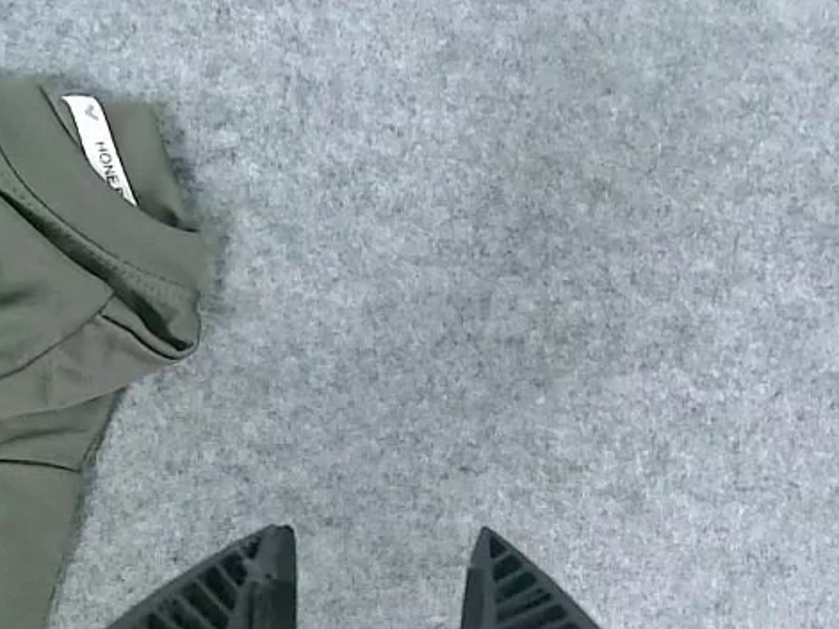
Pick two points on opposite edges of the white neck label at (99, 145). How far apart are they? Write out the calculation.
Physical span: about 3.3 cm
Opposite edges: (78, 95), (120, 194)
Apparent span = sqrt((120 - 78)^2 + (194 - 95)^2) = 108 px
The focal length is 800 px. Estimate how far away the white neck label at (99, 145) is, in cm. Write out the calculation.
Depth = focal length * physical span / apparent span = 800 * 3.3 / 108 = 24.4 cm
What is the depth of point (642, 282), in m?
0.318
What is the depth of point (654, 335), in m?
0.321
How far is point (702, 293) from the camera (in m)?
0.324
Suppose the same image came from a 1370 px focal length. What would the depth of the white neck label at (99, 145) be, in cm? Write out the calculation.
Depth = focal length * physical span / apparent span = 1370 * 3.3 / 108 = 41.9 cm
